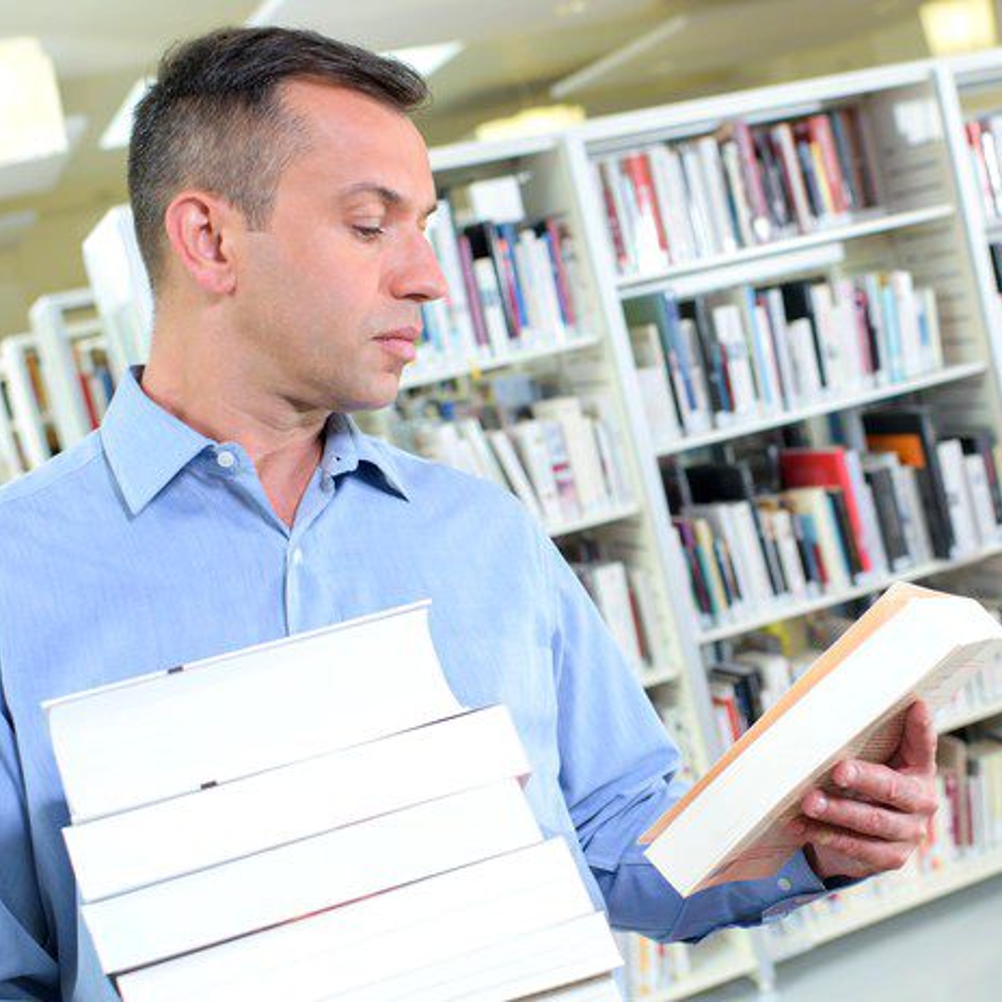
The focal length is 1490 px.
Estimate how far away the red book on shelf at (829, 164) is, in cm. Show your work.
Edges: (819, 114), (841, 215)
Real size ≈ 27.3 cm
Size in the image = √((841 - 819)² + (215 - 114)²) = 103 px
Depth = focal length · real size / size in the image = 1490 · 27.3 / 103 = 394.9 cm
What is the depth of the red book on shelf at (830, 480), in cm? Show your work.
Edges: (819, 447), (859, 571)
Real size ≈ 34.0 cm
Size in the image = √((859 - 819)² + (571 - 447)²) = 130 px
Depth = focal length · real size / size in the image = 1490 · 34.0 / 130 = 389.7 cm
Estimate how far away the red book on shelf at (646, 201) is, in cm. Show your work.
Edges: (644, 153), (665, 262)
Real size ≈ 27.3 cm
Size in the image = √((665 - 644)² + (262 - 153)²) = 111 px
Depth = focal length · real size / size in the image = 1490 · 27.3 / 111 = 366.5 cm
